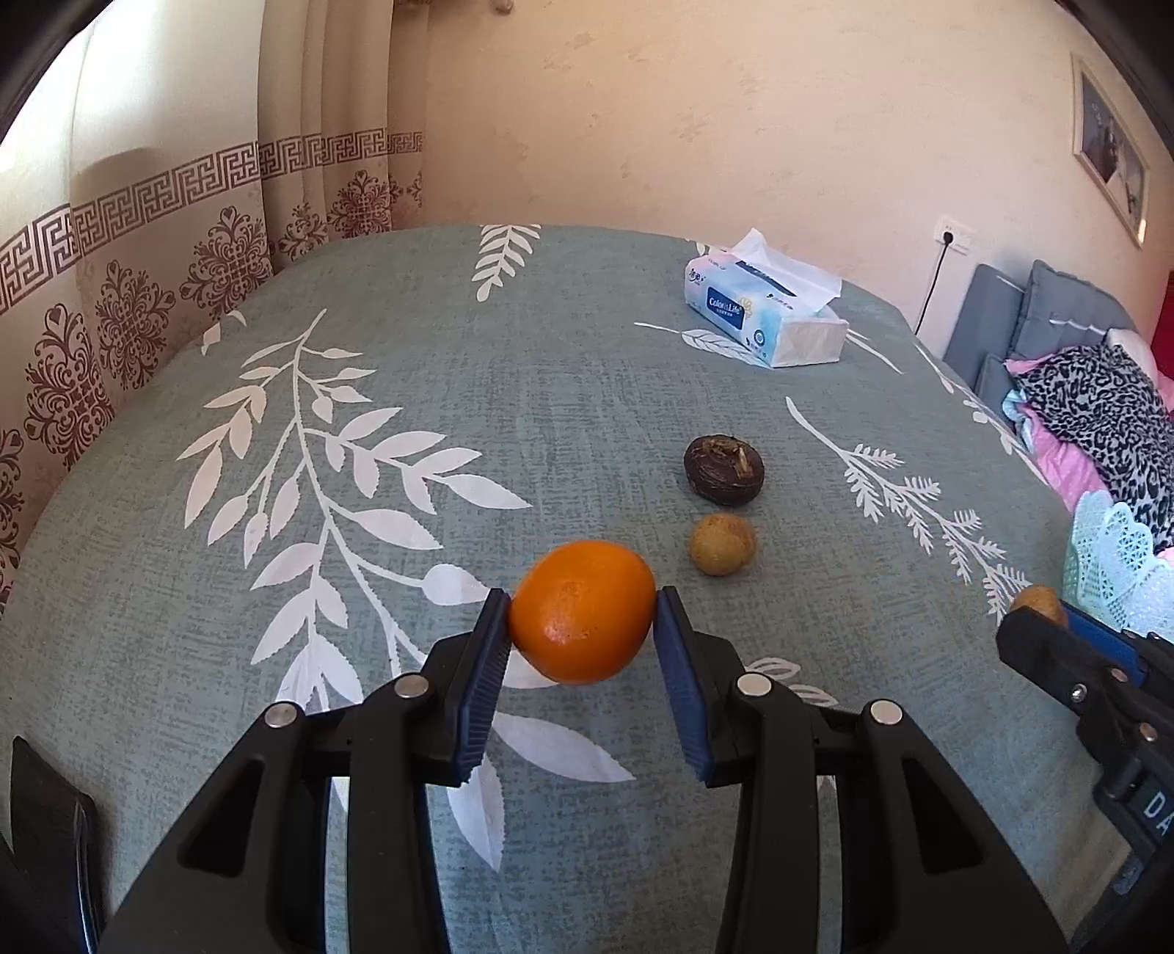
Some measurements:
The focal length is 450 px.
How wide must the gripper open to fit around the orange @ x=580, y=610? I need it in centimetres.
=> 4.0 centimetres
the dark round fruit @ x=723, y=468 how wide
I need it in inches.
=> 1.6 inches
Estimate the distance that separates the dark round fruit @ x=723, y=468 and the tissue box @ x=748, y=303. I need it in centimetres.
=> 18.0 centimetres
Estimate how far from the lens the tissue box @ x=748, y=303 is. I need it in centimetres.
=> 30.9 centimetres
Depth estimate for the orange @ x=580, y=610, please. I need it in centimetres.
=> 10.5 centimetres
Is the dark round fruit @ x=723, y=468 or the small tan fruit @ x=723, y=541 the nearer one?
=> the small tan fruit
